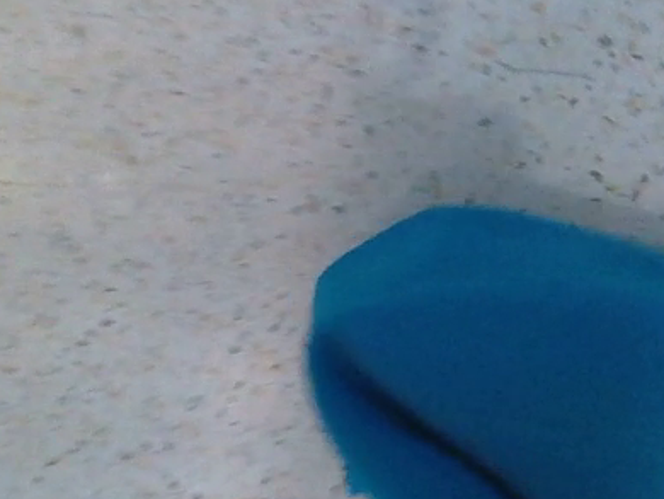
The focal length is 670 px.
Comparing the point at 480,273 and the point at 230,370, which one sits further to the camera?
the point at 230,370

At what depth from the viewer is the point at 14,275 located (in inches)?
10.29

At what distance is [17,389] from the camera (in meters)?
0.253

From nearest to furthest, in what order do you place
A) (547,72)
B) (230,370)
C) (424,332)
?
(424,332)
(547,72)
(230,370)

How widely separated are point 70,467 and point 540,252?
0.588ft

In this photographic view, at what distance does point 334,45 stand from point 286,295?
3.18 inches

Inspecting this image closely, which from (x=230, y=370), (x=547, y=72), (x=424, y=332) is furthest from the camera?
(x=230, y=370)

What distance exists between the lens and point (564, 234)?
0.171 m

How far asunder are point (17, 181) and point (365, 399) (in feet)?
0.564

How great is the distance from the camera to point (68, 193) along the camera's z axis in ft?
0.838

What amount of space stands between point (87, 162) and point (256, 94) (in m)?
0.071

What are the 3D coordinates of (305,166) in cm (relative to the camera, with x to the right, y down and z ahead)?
(-0.8, -2.6, 21.6)

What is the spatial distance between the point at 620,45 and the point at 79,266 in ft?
0.635

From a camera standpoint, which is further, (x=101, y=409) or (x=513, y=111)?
(x=101, y=409)

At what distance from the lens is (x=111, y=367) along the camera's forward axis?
236 millimetres

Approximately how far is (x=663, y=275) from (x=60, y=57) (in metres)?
0.227

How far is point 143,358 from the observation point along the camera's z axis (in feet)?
0.758

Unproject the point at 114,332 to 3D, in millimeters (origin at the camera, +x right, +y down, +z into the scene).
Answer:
(-75, 29, 238)

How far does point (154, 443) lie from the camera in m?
0.224

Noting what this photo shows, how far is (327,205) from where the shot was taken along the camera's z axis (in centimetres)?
21.0

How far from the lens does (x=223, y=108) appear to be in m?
0.232

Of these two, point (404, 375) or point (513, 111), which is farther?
point (513, 111)

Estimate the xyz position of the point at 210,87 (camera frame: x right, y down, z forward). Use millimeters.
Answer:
(-40, -54, 236)
